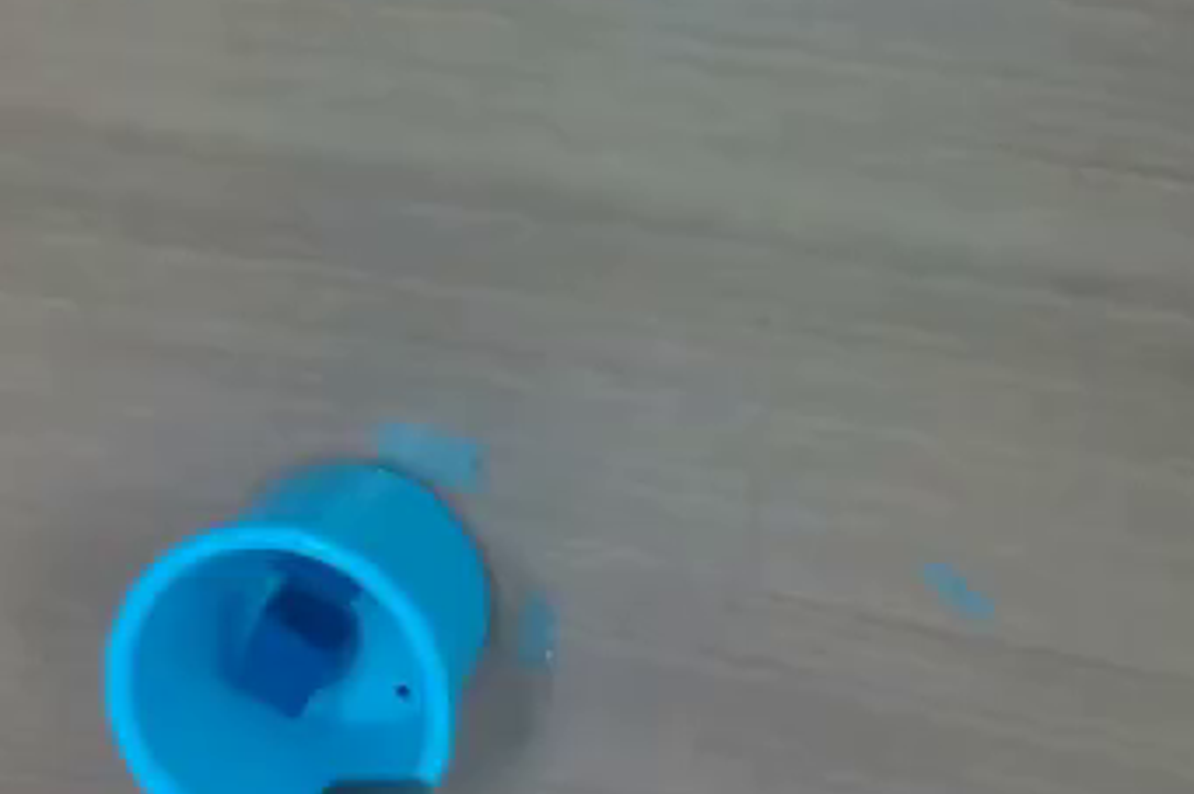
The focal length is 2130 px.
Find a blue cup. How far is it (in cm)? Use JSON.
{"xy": [295, 648], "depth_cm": 62.8}
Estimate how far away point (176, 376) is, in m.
0.651
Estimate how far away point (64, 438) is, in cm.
66.4
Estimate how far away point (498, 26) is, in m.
0.608
